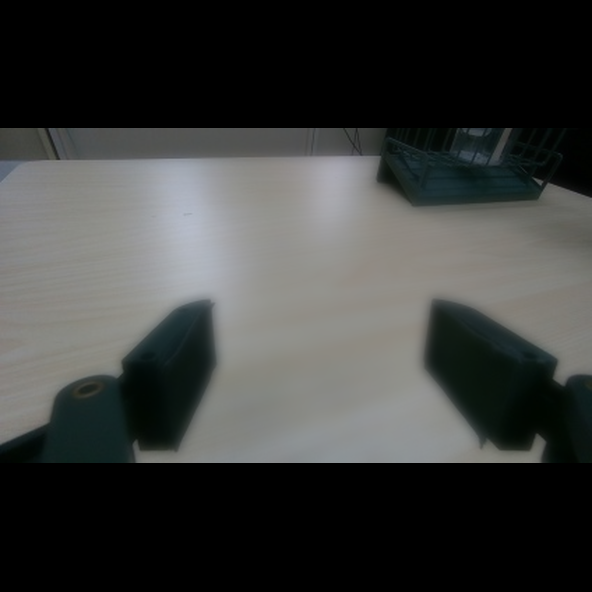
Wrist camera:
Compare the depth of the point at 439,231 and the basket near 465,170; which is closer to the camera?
Out of the point at 439,231 and the basket near 465,170, closest to the camera is the point at 439,231.
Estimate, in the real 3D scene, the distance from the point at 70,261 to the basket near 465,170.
The real-world distance between the point at 70,261 and the basket near 465,170 is approximately 488mm.
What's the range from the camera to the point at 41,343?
Looking through the camera, the point at 41,343 is about 166mm away.
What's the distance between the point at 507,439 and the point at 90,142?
In the real scene, the point at 507,439 and the point at 90,142 are separated by 1594mm, point to point.
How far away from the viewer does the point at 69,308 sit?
Measured from the camera, the point at 69,308 is 189mm away.
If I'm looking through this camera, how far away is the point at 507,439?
The camera is separated from the point at 507,439 by 67mm.
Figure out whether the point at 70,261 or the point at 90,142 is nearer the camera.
Of the point at 90,142 and the point at 70,261, the one in front from the camera's view is the point at 70,261.
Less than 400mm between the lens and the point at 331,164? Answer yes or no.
no
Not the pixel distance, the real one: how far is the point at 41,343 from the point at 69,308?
The distance of the point at 41,343 from the point at 69,308 is about 30mm.
